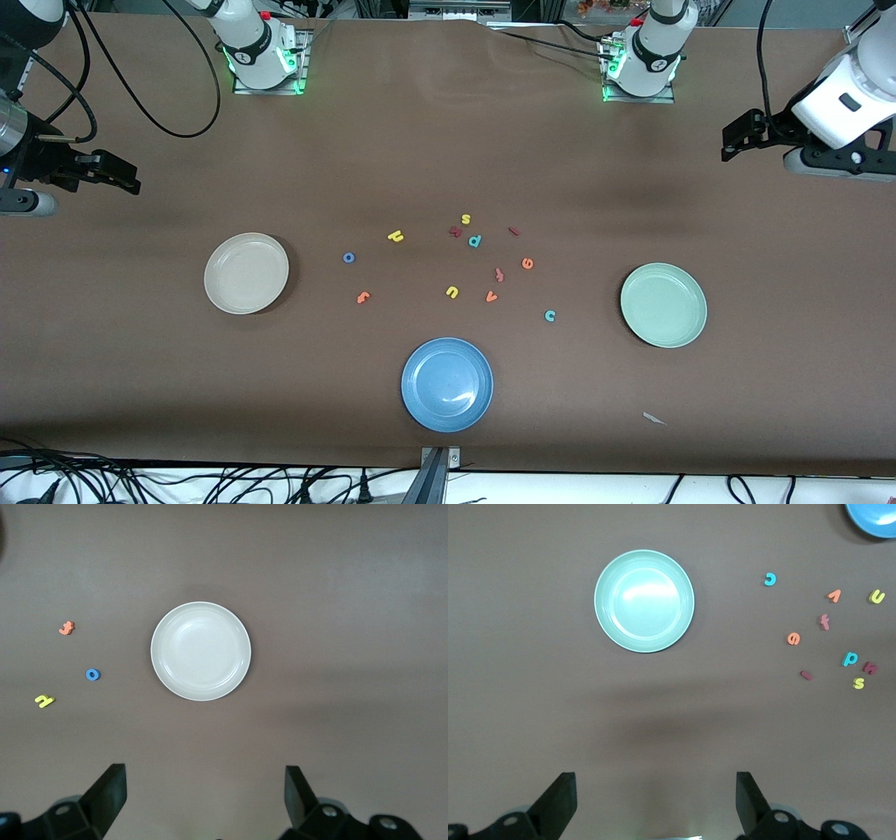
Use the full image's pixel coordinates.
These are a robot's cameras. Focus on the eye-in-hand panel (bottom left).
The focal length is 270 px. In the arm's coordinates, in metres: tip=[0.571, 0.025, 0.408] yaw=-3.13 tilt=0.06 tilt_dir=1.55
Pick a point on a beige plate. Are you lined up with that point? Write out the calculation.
Beige plate: at (201, 651)
Where the gripper would land: (218, 667)
Offset right in the image ≈ -0.036 m
Offset up in the image ≈ 0.033 m
Image right, in the arm's axes = (cos(yaw), sin(yaw)) = (cos(-3.13), sin(-3.13)) = (-1.000, -0.012)
Image up, in the arm's axes = (-sin(yaw), cos(yaw)) = (0.012, -1.000)
Move = offset right × image right + offset up × image up = -0.036 × (-1.000, -0.012) + 0.033 × (0.012, -1.000) = (0.036, -0.033) m
New position = tip + move = (0.571, 0.025) + (0.036, -0.033) = (0.607, -0.008) m
Distance to move = √(0.036² + (-0.033)²) = 0.049 m
Lined up (within 0.02 m)? 0.049 ≥ 0.02, so no
